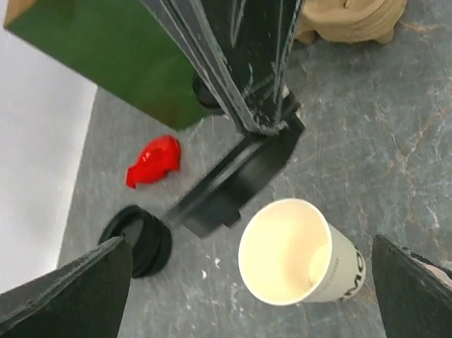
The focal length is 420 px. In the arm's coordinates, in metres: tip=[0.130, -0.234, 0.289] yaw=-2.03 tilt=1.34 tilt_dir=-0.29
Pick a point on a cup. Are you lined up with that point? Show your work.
Cup: at (301, 263)
Where the gripper would land if lowered straight down: (443, 315)
Offset right in the picture ~ -0.117 m
Offset up in the picture ~ 0.057 m
Picture right, in the arm's axes = (cos(yaw), sin(yaw)) = (cos(-2.03), sin(-2.03)) = (-0.443, -0.896)
Picture up, in the arm's axes = (-sin(yaw), cos(yaw)) = (0.896, -0.443)
Move = offset right * picture right + offset up * picture up = -0.117 * (-0.443, -0.896) + 0.057 * (0.896, -0.443) = (0.103, 0.080) m
Target = tip + move = (0.130, -0.234) + (0.103, 0.080) = (0.233, -0.154) m
Length of the move = sqrt(0.103**2 + 0.080**2) = 0.130 m
Lined up (within 0.02 m)? 0.130 >= 0.02, so no
